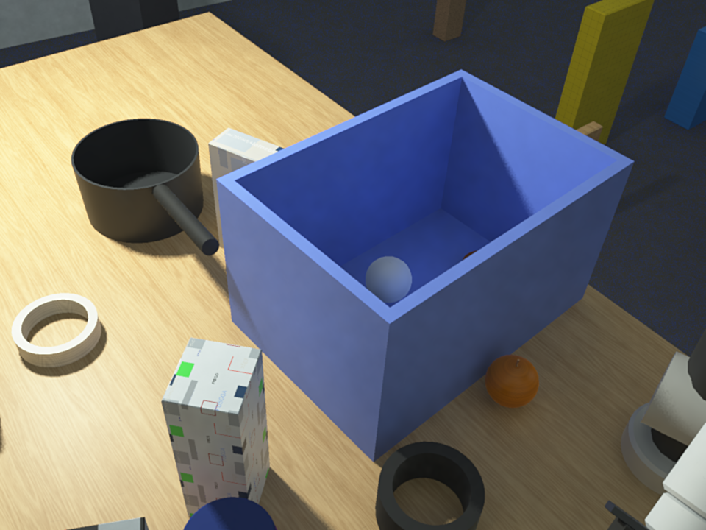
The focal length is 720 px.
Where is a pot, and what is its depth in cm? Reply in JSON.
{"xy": [137, 166], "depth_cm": 110.1}
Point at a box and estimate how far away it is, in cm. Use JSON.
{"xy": [218, 422], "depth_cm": 58.9}
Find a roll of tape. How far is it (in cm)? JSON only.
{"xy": [61, 351], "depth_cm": 82.5}
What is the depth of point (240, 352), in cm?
62.1
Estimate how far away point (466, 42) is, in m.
3.326
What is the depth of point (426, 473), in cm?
74.9
